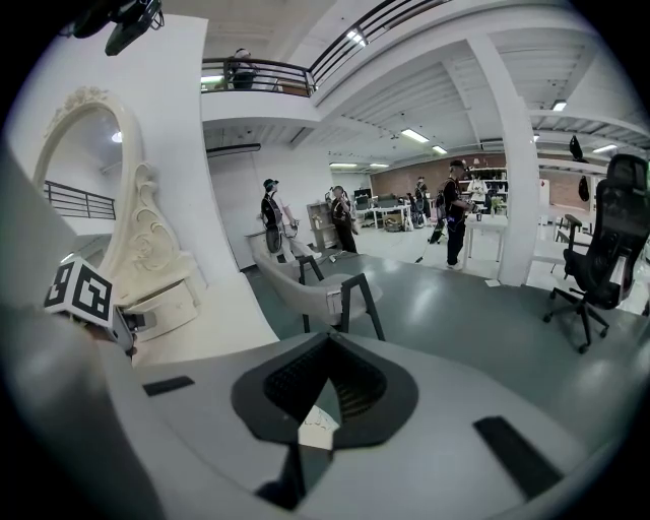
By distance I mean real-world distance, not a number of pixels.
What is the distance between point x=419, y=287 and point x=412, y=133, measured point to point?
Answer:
Somewhere around 3.17 m.
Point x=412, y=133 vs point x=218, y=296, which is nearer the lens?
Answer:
The nearer one is point x=218, y=296.
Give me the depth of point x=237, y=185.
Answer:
The depth is 2.52 m.
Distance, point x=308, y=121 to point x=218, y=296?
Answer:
Roughly 2.71 m.
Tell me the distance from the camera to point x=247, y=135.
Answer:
2.10 m from the camera.
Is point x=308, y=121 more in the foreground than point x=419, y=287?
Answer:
no
